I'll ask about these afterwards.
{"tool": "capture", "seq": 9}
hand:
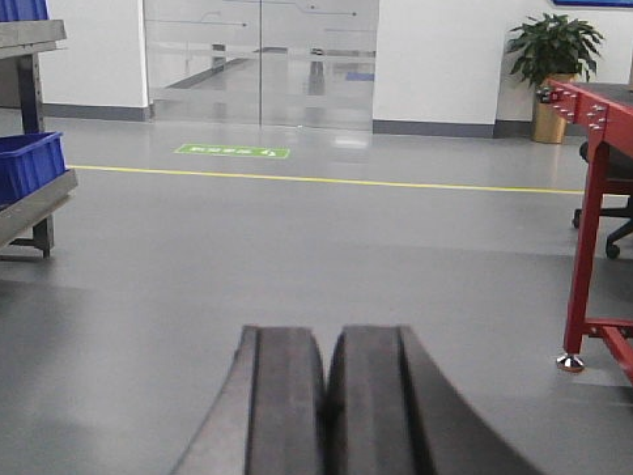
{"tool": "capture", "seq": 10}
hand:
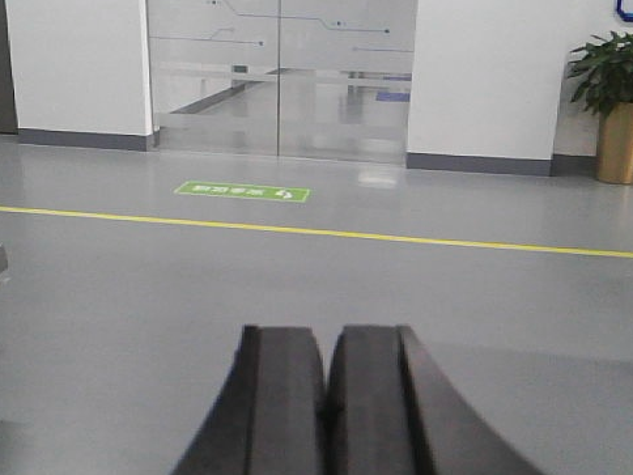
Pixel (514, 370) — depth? 1.96 meters
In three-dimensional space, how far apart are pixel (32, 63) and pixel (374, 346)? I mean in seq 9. 2.51 meters
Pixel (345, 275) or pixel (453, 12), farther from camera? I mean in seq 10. pixel (453, 12)
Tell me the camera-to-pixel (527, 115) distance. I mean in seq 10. 4.17 meters
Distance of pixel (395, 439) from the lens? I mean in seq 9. 0.09 meters
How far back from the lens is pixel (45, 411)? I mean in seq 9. 1.67 meters
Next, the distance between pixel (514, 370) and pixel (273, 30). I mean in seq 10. 3.07 meters
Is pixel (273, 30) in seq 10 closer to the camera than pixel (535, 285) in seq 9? no
